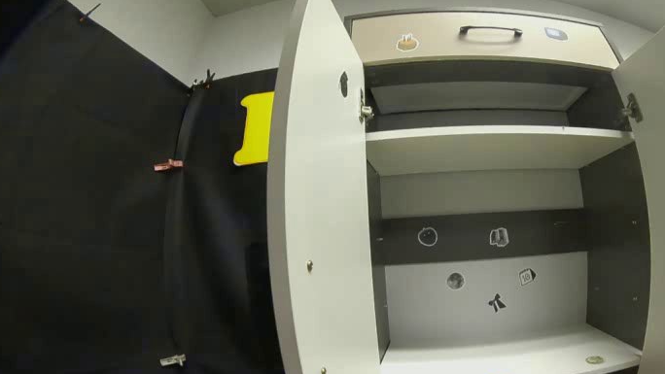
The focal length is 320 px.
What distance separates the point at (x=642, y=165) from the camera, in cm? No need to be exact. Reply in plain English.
In camera coordinates, the point at (x=642, y=165) has a depth of 33 cm.
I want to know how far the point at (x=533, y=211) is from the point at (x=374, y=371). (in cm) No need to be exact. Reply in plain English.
The point at (x=374, y=371) lies at a distance from the point at (x=533, y=211) of about 55 cm.
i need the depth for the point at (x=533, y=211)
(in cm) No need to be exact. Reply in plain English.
Looking through the camera, the point at (x=533, y=211) is about 62 cm away.
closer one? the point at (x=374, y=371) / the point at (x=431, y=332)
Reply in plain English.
Comparing the point at (x=374, y=371) and the point at (x=431, y=332), the smaller distance from the camera belongs to the point at (x=374, y=371).
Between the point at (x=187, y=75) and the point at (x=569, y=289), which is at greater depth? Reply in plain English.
In this photo, of the point at (x=187, y=75) and the point at (x=569, y=289), the more distant one is the point at (x=187, y=75).
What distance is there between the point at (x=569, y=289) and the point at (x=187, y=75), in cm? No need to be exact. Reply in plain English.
The estimated distance from the point at (x=187, y=75) to the point at (x=569, y=289) is 173 cm.
